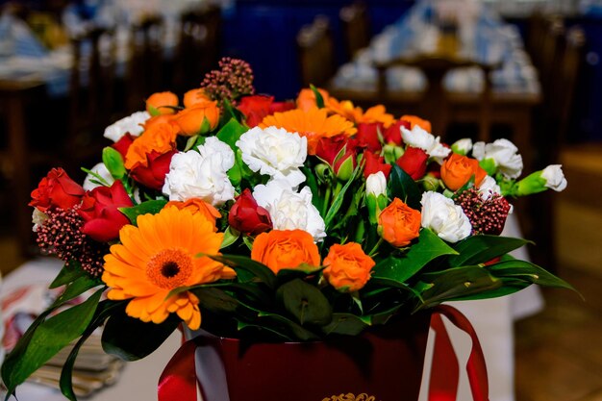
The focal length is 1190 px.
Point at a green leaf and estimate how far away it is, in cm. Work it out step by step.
Location: (527, 273)
Opposite edges: (485, 266), (577, 291)
Span in pixels = √((577 - 485)² + (291 - 266)²) = 95 px
Real span ≈ 7.6 cm
Depth = focal length · real span / span in pixels = 1190 · 7.6 / 95 = 95.2 cm
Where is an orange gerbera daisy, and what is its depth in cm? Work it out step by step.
Location: (163, 264)
Opposite edges: (113, 299), (211, 222)
Span in pixels = √((211 - 113)² + (299 - 222)²) = 125 px
Real span ≈ 8.9 cm
Depth = focal length · real span / span in pixels = 1190 · 8.9 / 125 = 84.7 cm
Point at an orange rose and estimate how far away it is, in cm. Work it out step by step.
Location: (285, 249)
Opposite edges: (253, 248), (317, 250)
Span in pixels = √((317 - 253)² + (250 - 248)²) = 64 px
Real span ≈ 4.6 cm
Depth = focal length · real span / span in pixels = 1190 · 4.6 / 64 = 85.5 cm
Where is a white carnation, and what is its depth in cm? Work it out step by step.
Location: (290, 208)
Opposite edges: (257, 186), (325, 232)
Span in pixels = √((325 - 257)² + (232 - 186)²) = 82 px
Real span ≈ 6.1 cm
Depth = focal length · real span / span in pixels = 1190 · 6.1 / 82 = 88.5 cm
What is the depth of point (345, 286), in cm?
85.0
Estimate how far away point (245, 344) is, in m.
0.89
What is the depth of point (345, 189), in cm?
92.8
